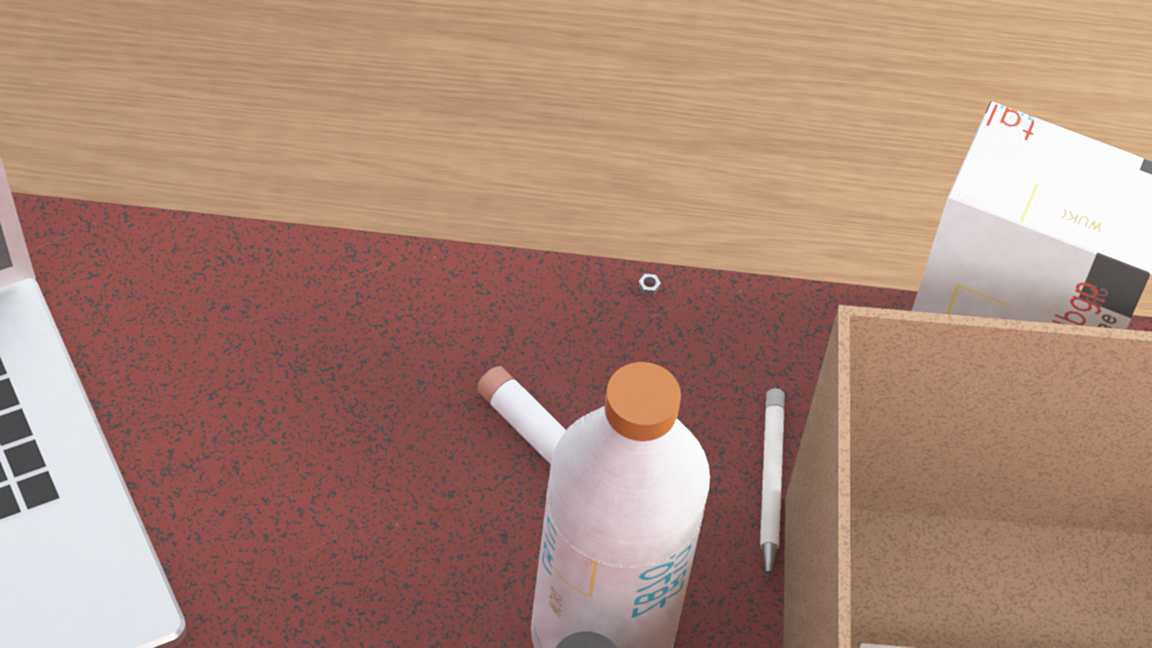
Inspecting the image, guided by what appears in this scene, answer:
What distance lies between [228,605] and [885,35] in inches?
59.37

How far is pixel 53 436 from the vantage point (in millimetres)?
1261

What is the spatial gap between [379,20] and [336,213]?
23.7cm

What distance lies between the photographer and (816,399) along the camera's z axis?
3.913 ft

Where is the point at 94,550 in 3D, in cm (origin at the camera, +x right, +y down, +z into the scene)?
(-22.6, 10.6, 122.8)

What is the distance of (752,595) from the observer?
1253 millimetres

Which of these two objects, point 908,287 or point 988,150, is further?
point 908,287

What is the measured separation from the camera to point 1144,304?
2.441 meters

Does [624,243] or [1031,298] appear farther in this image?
[624,243]

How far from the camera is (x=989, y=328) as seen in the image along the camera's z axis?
1.143 metres

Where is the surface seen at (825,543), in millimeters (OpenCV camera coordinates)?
(107, 94, 1117)

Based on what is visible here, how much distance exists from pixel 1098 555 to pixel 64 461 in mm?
501

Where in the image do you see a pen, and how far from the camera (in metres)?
[772,478], 1.279 metres

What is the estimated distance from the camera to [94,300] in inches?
51.95

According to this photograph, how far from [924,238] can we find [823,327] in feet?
3.756

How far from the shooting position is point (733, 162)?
2.500 m

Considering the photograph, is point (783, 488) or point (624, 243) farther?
point (624, 243)

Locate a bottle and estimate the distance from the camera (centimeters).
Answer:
[621, 517], 108.9 centimeters

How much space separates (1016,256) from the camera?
1.207 metres
